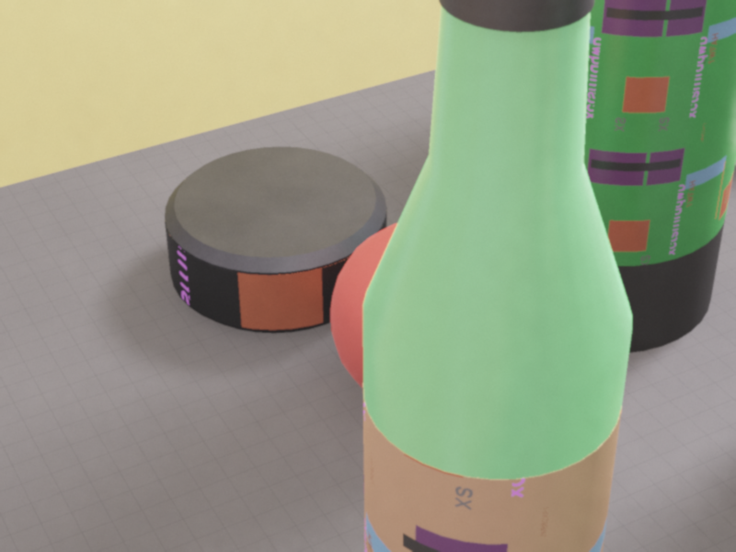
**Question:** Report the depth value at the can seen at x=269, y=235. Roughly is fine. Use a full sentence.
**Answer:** The distance from the camera to the can seen at x=269, y=235 is 0.52 meters.

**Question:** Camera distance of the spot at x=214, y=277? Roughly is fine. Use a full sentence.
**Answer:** From where the picture was taken, the spot at x=214, y=277 is about 0.52 meters away.

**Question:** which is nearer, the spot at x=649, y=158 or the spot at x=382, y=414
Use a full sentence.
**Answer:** Out of the spot at x=649, y=158 and the spot at x=382, y=414, closest to the camera is the spot at x=382, y=414.

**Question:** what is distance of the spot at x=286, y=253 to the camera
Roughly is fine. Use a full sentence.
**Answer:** The camera is separated from the spot at x=286, y=253 by 0.51 meters.

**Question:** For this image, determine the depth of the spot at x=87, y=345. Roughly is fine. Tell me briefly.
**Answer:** The spot at x=87, y=345 sits 0.53 meters from the camera.

